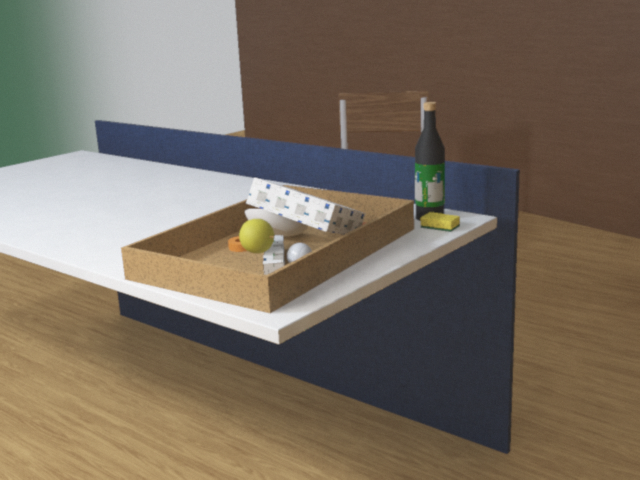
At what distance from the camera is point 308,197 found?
67.93 inches

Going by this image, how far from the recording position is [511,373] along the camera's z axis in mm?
2280

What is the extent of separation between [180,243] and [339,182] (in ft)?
2.494

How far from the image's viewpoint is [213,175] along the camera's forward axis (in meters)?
2.668

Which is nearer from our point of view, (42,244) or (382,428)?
(42,244)

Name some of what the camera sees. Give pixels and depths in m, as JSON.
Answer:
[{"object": "box", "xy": [304, 207], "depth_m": 1.728}]

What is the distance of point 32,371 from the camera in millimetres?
3014

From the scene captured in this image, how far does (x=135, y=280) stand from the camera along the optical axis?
1.723m

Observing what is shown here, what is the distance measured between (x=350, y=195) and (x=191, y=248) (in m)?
0.442

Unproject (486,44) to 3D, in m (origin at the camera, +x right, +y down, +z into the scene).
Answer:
(0.977, -1.147, 4.663)

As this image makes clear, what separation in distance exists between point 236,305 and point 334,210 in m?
0.302

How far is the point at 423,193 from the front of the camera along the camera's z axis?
2.033 meters

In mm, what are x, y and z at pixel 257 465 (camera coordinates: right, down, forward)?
(-185, 669, 2358)

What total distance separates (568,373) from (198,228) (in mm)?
1559

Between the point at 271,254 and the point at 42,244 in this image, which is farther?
the point at 42,244

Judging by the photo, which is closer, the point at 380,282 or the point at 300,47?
the point at 380,282

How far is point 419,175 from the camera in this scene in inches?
79.78

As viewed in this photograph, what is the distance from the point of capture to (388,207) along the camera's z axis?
201.1 cm
